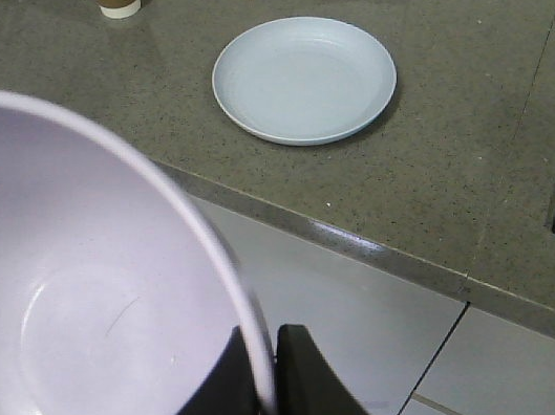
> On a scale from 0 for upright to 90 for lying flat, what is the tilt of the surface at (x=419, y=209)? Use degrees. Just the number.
90
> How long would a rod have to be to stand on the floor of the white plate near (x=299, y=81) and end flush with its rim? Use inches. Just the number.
0.9
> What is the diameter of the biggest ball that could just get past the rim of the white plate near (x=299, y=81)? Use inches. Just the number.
8.3
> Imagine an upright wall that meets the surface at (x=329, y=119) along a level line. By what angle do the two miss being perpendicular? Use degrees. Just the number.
3
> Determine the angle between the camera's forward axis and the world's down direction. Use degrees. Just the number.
36
